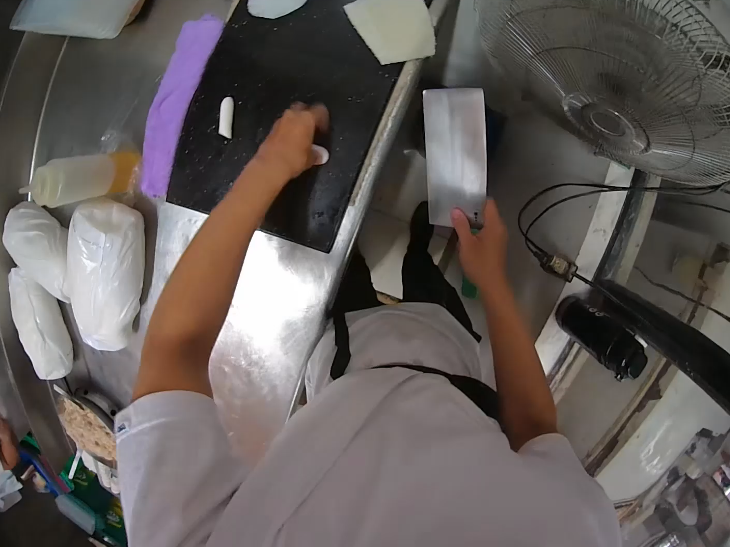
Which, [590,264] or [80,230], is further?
[590,264]

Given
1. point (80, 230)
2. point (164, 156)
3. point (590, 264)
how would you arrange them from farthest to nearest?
point (590, 264) → point (164, 156) → point (80, 230)

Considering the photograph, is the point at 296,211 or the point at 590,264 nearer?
the point at 296,211

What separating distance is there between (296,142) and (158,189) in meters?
0.305

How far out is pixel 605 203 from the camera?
1.754ft

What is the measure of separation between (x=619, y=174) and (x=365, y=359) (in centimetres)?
65.1

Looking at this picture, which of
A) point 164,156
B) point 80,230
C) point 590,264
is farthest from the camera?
point 590,264

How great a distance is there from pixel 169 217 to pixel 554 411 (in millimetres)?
695

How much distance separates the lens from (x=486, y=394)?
1.457 ft

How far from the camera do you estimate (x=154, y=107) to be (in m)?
0.418

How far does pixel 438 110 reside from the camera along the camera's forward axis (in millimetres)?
389

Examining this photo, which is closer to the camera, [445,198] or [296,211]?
[445,198]

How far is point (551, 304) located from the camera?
0.608m

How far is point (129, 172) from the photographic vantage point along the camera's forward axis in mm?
434

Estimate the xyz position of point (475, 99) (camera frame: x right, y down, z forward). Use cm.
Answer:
(14.2, -22.6, 35.1)

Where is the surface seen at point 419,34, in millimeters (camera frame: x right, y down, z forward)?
(89, -388, 405)

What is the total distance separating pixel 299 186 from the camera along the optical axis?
1.579 ft

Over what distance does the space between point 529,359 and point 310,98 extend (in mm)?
491

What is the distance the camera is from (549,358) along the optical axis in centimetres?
63.3

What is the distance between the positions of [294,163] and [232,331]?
0.374m

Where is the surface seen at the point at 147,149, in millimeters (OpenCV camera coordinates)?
(-388, -231, 444)

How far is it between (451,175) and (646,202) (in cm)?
53.6

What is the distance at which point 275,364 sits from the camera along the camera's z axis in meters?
0.610
